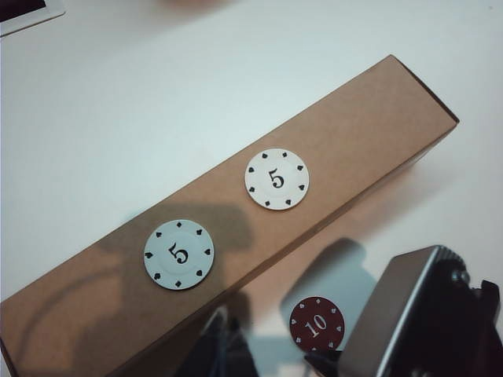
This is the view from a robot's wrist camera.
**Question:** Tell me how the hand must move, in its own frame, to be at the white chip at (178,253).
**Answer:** Left 1.4 inches / down 1.9 inches / forward 3.6 inches.

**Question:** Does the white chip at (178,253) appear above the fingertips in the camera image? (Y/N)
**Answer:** Y.

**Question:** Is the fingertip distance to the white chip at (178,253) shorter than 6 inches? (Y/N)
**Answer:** Y.

